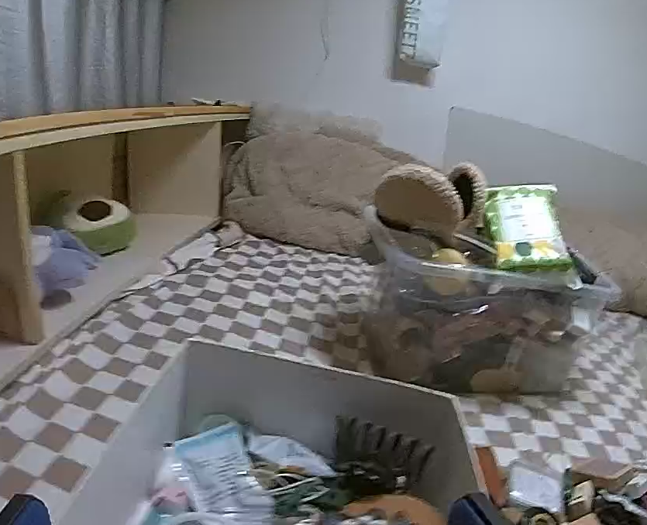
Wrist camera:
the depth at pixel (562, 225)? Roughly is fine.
119 centimeters

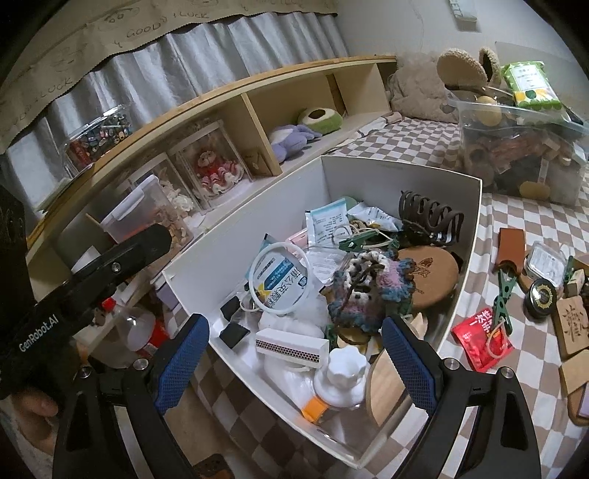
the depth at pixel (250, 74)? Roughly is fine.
71 centimeters

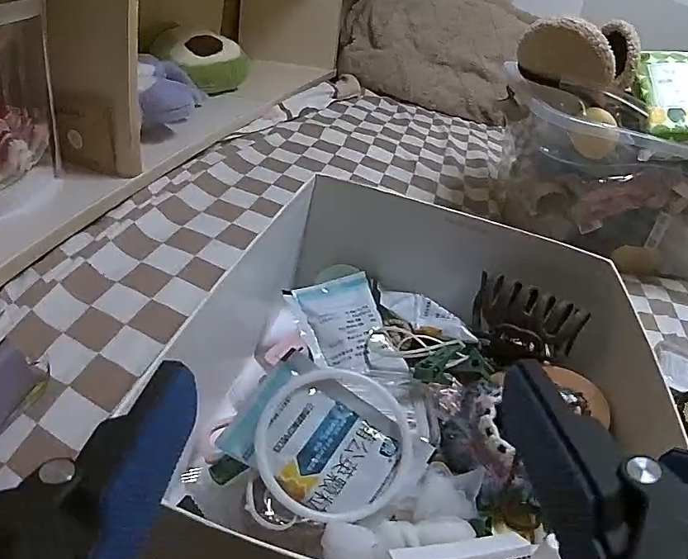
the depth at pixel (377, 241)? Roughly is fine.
42 centimeters

